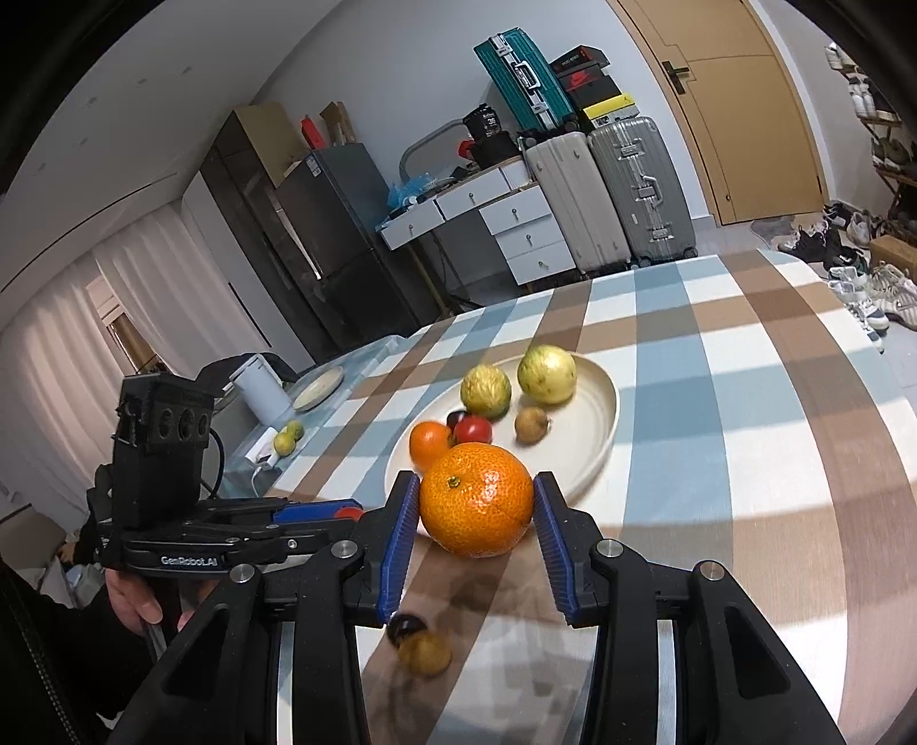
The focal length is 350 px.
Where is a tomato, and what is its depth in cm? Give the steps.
Position in the image: (473, 428)
Edge pixels: (454, 429), (492, 429)
Span in pixels = 492 − 454 = 38 px
True span ≈ 3.1 cm
Distance from the camera = focal length × true span ÷ span in pixels = 350 × 3.1 ÷ 38 = 28.6 cm
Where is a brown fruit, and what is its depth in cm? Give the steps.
Position in the image: (533, 423)
Edge pixels: (532, 407), (532, 444)
Span in pixels = 444 − 407 = 37 px
True span ≈ 2.8 cm
Distance from the camera = focal length × true span ÷ span in pixels = 350 × 2.8 ÷ 37 = 26.5 cm
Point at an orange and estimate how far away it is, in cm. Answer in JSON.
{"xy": [475, 492], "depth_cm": 10.9}
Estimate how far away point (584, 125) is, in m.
1.251
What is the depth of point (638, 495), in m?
0.191
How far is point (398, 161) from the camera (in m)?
1.984
